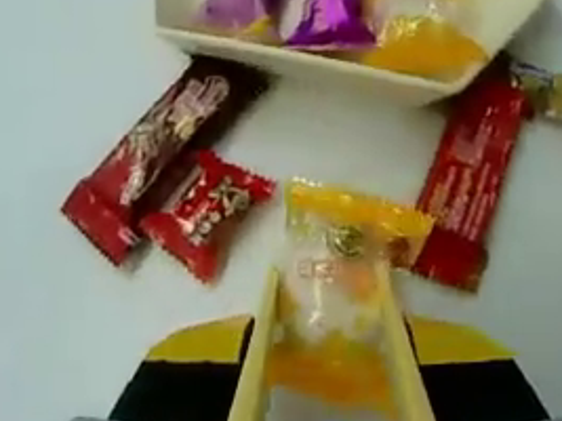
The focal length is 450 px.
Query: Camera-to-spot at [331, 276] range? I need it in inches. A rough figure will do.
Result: 5 inches.
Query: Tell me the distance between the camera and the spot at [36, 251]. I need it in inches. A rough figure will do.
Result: 6 inches.
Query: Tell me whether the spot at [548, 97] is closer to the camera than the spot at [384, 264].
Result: No.
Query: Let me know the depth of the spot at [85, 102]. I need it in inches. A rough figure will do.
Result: 7 inches.
